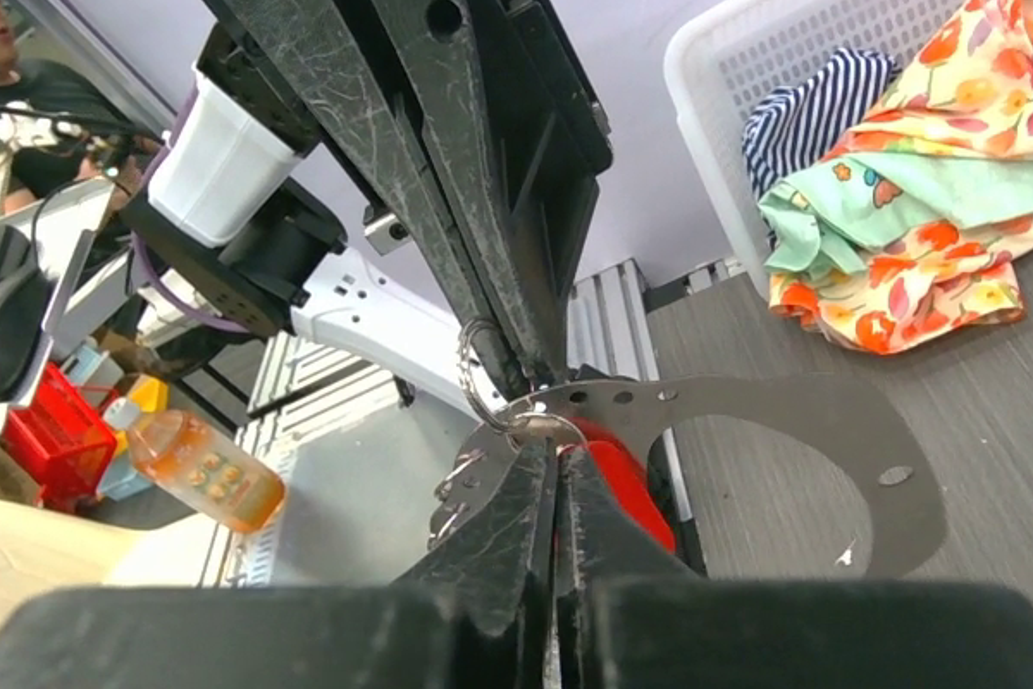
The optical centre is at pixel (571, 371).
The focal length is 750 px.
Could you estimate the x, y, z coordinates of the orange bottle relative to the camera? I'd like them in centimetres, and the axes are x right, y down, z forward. -39.5, 8.9, 76.1
